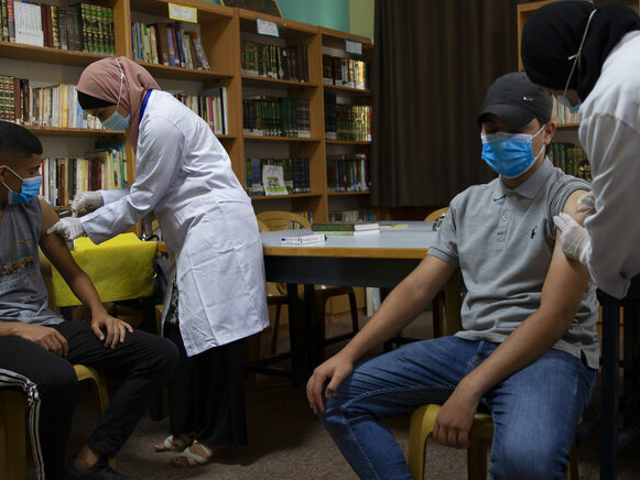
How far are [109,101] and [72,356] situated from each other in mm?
789

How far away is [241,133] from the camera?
4375 mm

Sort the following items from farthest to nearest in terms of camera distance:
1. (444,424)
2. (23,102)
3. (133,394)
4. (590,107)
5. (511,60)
1. (511,60)
2. (23,102)
3. (133,394)
4. (444,424)
5. (590,107)

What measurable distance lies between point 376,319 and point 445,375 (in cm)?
24

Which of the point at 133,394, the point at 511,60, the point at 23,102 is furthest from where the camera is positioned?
the point at 511,60

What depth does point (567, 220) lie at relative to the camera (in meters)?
1.34

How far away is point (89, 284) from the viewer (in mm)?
2385

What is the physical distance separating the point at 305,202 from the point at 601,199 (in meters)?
4.12

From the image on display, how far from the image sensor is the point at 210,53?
14.5 ft

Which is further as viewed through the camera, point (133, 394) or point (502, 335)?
point (133, 394)

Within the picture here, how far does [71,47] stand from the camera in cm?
364

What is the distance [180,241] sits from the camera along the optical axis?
2.41 m

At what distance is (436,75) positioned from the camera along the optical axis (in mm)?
5052

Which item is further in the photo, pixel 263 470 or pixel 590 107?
pixel 263 470

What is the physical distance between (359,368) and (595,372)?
1.77 ft

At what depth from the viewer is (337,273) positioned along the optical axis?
236 centimetres

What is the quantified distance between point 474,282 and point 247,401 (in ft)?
5.42

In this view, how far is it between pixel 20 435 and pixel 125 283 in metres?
0.88

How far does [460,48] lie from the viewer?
16.3 ft

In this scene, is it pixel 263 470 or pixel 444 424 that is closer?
pixel 444 424

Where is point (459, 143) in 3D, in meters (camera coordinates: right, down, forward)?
(0.99, -0.68, 4.99)

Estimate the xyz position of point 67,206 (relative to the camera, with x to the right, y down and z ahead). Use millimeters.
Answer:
(-1229, -162, 3655)

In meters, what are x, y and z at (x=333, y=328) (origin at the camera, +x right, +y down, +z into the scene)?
(0.09, 0.55, 4.43)
